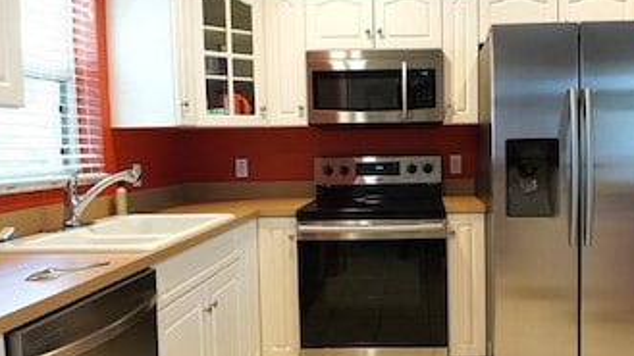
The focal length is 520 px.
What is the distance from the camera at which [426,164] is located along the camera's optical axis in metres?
3.03

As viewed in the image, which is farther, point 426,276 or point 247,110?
point 247,110

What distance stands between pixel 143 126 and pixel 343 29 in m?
1.15

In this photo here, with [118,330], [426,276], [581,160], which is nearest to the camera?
[118,330]

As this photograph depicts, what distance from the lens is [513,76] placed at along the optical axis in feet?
7.31

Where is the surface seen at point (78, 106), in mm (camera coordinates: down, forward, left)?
(-324, 2611, 1045)

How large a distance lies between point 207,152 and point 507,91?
1955mm

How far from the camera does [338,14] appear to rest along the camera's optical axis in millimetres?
2916

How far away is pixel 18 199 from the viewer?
219 centimetres

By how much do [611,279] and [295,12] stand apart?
2168mm

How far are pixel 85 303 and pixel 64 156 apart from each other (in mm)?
1268

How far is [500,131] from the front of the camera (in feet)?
7.39

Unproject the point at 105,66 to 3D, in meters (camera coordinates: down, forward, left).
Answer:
(-0.54, 2.73, 0.98)

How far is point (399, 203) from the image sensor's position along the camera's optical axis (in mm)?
2825

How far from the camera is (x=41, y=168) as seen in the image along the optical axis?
7.73 ft

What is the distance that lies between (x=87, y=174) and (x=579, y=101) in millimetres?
2194

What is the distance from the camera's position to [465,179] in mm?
3114

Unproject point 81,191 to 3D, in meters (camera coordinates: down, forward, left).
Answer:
(0.06, 2.57, 1.02)

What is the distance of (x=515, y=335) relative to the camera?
2311 mm

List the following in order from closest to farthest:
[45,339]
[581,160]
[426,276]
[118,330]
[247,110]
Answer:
[45,339] → [118,330] → [581,160] → [426,276] → [247,110]

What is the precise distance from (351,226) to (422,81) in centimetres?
88

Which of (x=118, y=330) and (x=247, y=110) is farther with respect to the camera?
(x=247, y=110)

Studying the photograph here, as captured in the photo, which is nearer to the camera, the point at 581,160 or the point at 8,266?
the point at 8,266
